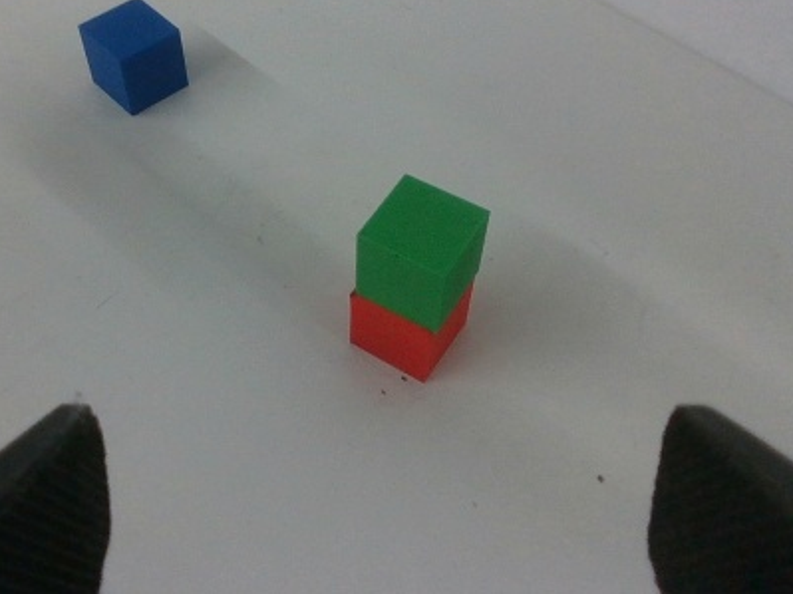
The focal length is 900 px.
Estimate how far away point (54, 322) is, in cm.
52.4
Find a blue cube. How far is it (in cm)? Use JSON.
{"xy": [132, 54], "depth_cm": 60.2}
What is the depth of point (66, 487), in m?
0.10
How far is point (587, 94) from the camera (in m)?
0.67
